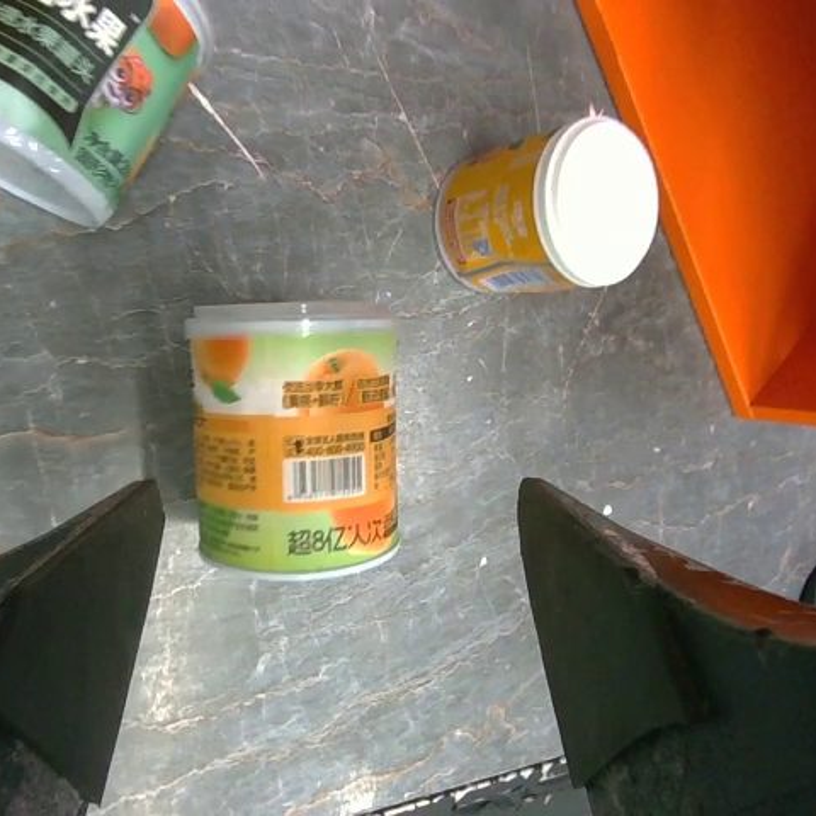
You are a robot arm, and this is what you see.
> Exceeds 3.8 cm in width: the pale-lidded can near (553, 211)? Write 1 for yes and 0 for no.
1
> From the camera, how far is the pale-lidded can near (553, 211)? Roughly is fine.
Approximately 25 cm.
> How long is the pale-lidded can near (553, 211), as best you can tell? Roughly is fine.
Approximately 9 cm.
